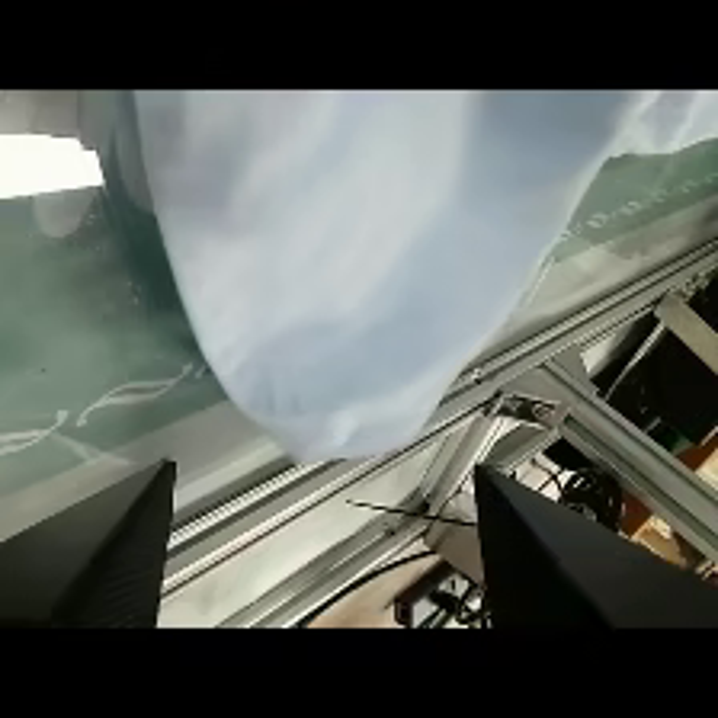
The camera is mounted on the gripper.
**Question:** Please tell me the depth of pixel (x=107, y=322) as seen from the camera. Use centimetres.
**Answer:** 16.9 centimetres.

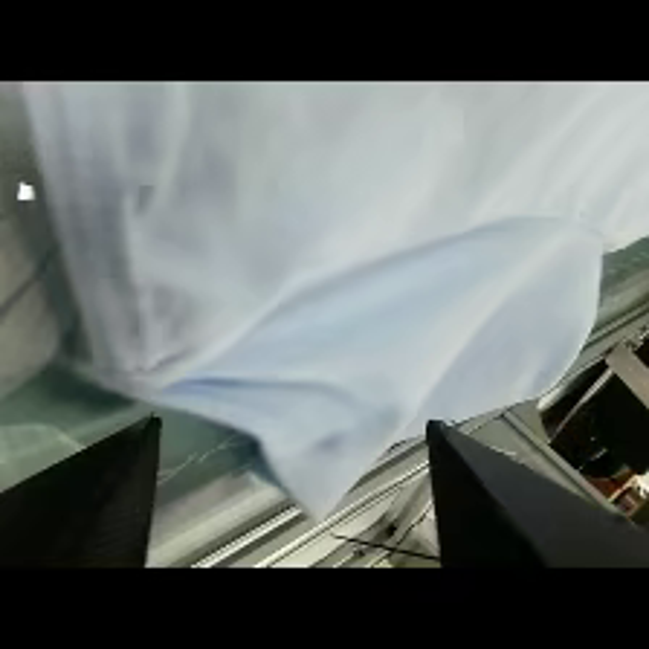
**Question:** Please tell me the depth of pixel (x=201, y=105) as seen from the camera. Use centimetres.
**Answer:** 12.3 centimetres.

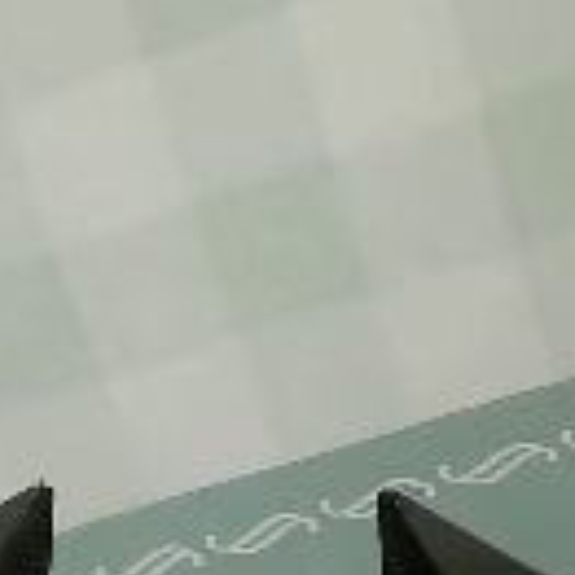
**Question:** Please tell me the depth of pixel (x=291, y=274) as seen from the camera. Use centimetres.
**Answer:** 28.8 centimetres.

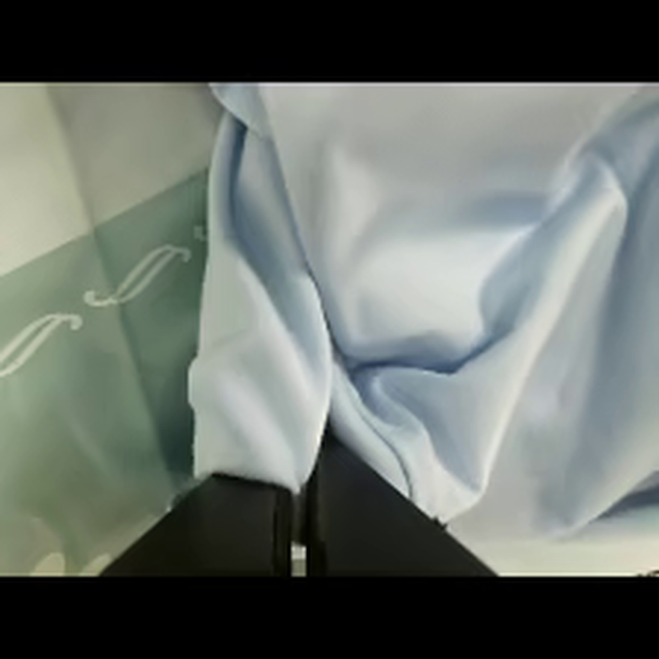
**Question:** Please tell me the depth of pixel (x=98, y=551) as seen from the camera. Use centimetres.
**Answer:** 21.3 centimetres.

